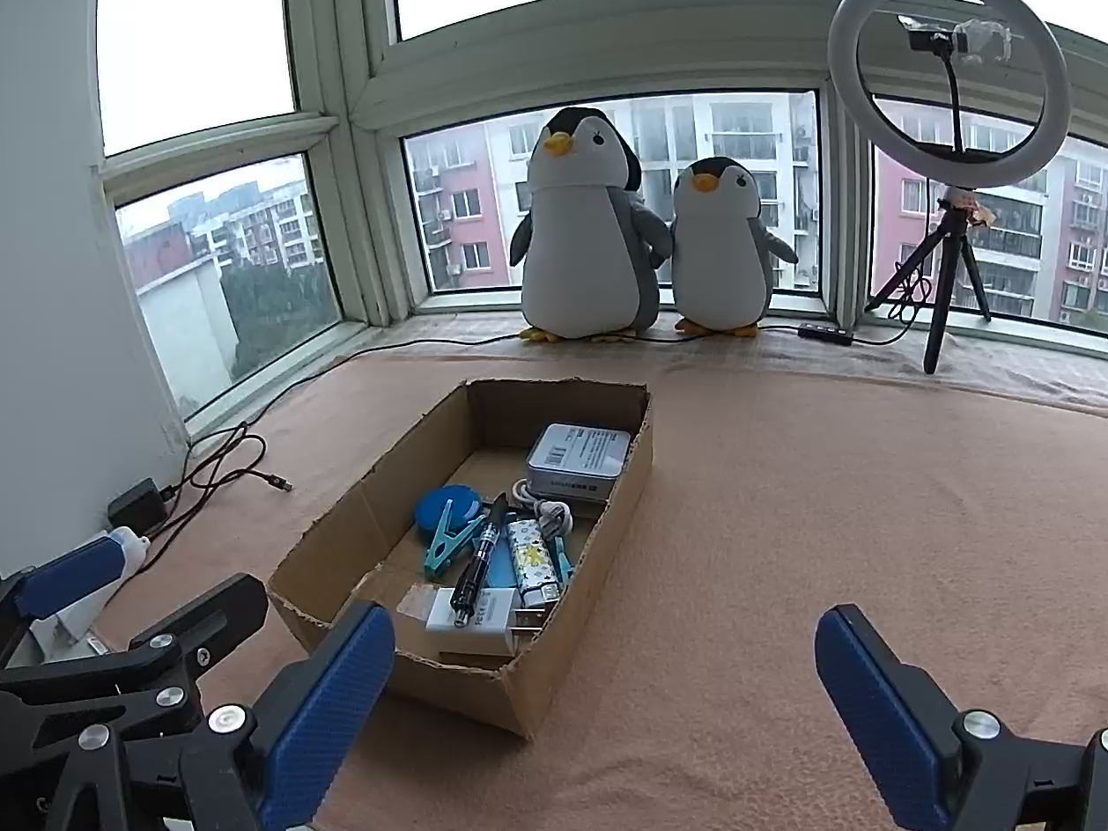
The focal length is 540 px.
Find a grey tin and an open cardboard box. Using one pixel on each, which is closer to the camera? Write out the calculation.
Grey tin: at (580, 463), depth ~ 37.5 cm
Open cardboard box: at (601, 540), depth ~ 29.2 cm
Depths: 29.2 < 37.5
Closer: open cardboard box
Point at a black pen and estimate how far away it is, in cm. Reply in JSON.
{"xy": [479, 562], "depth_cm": 29.9}
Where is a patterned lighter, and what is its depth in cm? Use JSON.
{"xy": [535, 566], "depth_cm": 31.9}
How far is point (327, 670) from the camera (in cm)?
8.0
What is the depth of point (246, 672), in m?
0.278
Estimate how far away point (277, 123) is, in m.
0.578
